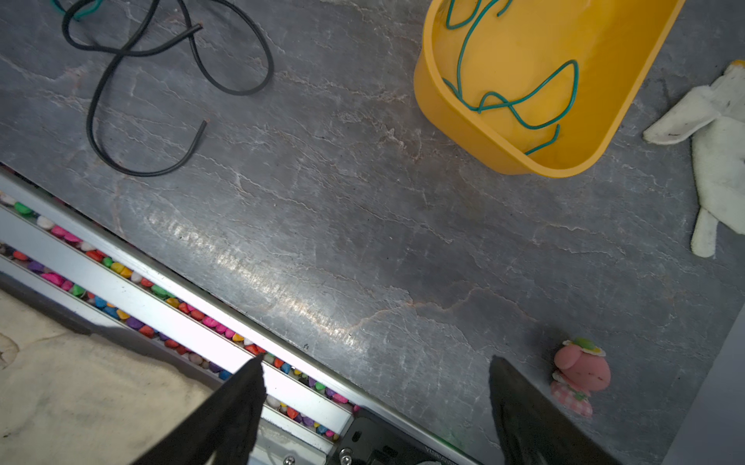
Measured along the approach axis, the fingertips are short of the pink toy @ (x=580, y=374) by 9.1 cm.
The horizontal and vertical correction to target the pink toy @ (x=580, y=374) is 18.8 cm right and 13.6 cm down.
